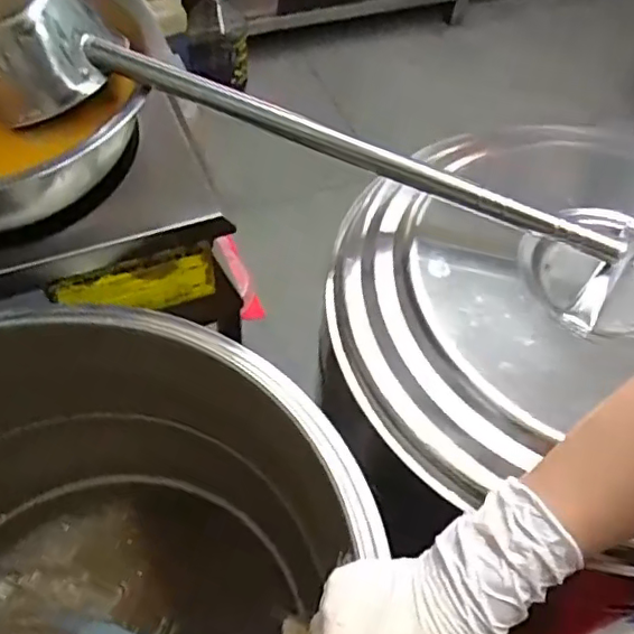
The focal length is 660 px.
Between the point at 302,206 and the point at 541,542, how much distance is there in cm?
96.7

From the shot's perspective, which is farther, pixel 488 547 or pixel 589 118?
pixel 589 118

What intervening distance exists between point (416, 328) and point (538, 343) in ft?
0.30

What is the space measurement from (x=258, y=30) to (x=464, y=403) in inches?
62.75

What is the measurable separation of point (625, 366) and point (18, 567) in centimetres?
66.3

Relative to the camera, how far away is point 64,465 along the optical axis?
64.8 cm

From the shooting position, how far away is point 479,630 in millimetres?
343

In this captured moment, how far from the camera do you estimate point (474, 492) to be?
443 millimetres

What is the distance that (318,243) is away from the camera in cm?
128.3

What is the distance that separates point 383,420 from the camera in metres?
0.47

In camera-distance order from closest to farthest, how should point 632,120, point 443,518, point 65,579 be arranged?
point 443,518 < point 65,579 < point 632,120

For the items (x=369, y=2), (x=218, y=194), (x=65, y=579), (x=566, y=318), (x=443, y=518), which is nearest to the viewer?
(x=443, y=518)

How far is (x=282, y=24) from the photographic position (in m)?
1.80

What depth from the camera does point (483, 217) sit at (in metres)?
0.52

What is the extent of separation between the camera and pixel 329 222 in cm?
125.2

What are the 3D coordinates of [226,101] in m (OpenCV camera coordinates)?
(-0.072, -0.172, 0.528)

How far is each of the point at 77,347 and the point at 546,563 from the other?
36.4 centimetres

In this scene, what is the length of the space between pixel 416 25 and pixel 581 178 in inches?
64.38

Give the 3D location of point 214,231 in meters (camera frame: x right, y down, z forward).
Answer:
(-0.096, -0.080, 0.618)

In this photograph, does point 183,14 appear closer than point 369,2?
Yes

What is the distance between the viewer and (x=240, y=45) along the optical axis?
1796 millimetres

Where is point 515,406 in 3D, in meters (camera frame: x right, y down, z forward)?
(0.139, 0.062, 0.460)

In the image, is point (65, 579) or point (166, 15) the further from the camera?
point (166, 15)
